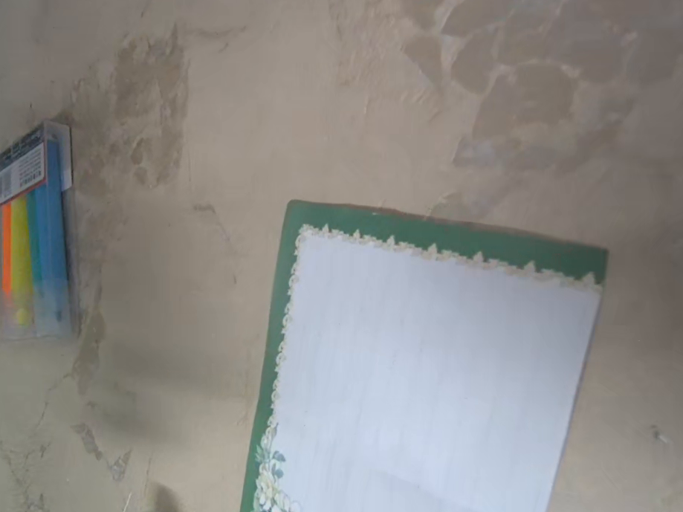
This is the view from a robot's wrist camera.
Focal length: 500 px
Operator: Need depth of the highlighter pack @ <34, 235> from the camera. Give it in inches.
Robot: 13.2 inches
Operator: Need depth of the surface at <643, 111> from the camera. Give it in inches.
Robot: 5.8 inches
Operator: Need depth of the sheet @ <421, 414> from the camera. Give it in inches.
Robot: 7.0 inches
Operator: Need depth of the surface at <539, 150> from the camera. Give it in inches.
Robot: 6.4 inches
